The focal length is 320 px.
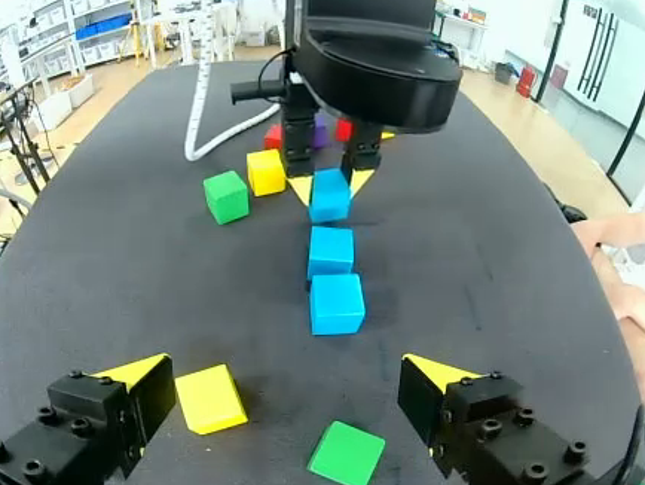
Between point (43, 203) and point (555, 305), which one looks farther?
point (43, 203)

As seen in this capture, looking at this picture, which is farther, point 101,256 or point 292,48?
point 101,256

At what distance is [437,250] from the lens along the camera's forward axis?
10.39 inches

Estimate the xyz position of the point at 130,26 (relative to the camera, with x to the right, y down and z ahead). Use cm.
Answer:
(-245.3, -290.7, 282.1)

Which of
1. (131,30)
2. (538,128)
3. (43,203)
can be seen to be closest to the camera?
(43,203)

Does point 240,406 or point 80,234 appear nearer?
point 240,406

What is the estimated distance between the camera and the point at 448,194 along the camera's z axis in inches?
12.62

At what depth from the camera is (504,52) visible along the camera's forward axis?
146.64 inches

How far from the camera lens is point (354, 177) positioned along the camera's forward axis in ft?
0.799

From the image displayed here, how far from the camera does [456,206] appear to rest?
30.8 centimetres

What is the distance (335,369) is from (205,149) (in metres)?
0.271

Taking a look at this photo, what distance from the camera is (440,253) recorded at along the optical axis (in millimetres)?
262

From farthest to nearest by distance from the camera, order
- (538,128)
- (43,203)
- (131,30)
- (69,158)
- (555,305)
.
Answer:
(131,30), (538,128), (69,158), (43,203), (555,305)

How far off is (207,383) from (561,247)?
1.222ft

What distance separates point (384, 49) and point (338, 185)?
13.8 cm

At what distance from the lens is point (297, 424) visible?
162mm

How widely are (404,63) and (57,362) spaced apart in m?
0.281

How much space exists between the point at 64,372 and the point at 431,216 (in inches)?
13.45

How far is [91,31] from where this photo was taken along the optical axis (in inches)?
105.86

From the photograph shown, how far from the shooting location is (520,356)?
20.0cm

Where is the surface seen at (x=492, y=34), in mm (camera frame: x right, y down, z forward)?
(2697, -3186, 3535)

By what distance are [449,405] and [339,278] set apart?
0.435 feet

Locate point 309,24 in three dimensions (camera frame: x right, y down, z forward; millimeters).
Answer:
(-4, -99, 118)
